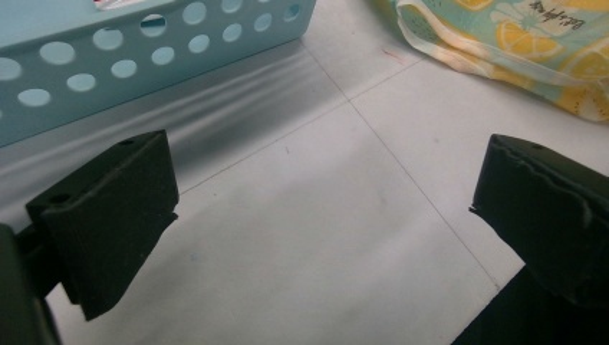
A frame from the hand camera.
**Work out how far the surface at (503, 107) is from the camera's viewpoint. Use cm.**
Approximately 17.2 centimetres

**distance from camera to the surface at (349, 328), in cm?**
Approximately 11.7 centimetres

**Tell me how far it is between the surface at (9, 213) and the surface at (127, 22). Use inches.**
Approximately 3.2 inches

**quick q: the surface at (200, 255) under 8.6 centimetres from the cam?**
No

